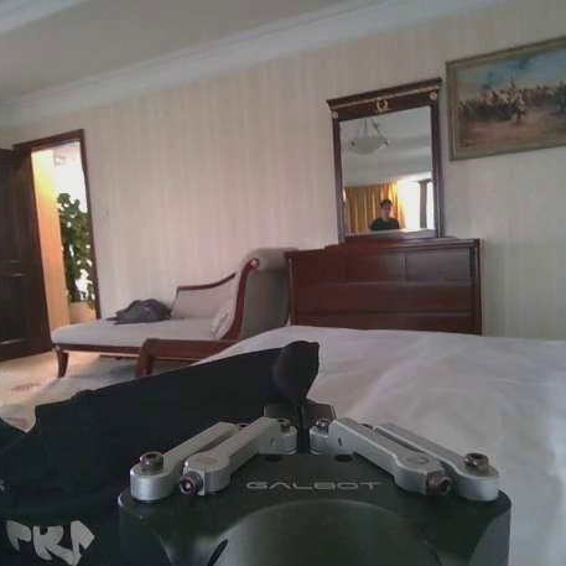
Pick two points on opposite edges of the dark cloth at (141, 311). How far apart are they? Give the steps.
True size ≈ 45.7 cm
Opposite edges: (115, 314), (169, 308)
Apparent size = √((169 - 115)² + (314 - 308)²) = 54 px
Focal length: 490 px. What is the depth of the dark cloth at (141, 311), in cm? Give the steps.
Depth = focal length × true size / apparent size = 490 × 45.7 / 54 = 414.7 cm
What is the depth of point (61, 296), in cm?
504.5
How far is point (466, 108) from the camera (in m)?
2.985
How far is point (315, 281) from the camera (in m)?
3.067
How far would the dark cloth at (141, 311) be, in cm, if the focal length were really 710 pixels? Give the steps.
Depth = focal length × true size / apparent size = 710 × 45.7 / 54 = 600.9 cm
